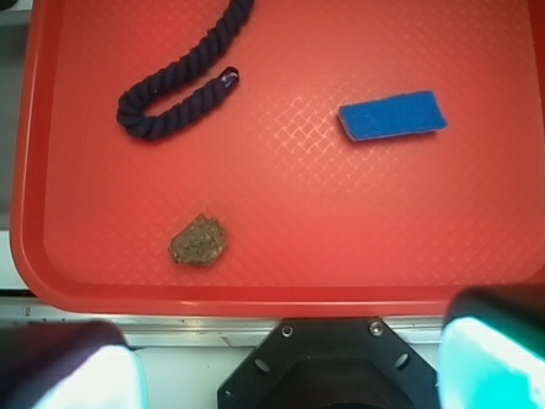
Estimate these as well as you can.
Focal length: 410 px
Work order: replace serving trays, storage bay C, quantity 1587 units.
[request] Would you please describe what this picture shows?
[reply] A red tray holds a dark twisted rope, a blue rectangular sponge-like block and a small brown rock-like lump, with parts of a gripper visible at the bottom edge.
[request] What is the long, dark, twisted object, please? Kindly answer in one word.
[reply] Rope
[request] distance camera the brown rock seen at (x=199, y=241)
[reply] 273 millimeters
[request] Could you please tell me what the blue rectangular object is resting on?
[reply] The blue rectangular object is resting on a red tray.
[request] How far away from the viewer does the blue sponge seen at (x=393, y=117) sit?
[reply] 281 millimeters
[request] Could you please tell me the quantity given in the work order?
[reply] 1587 units
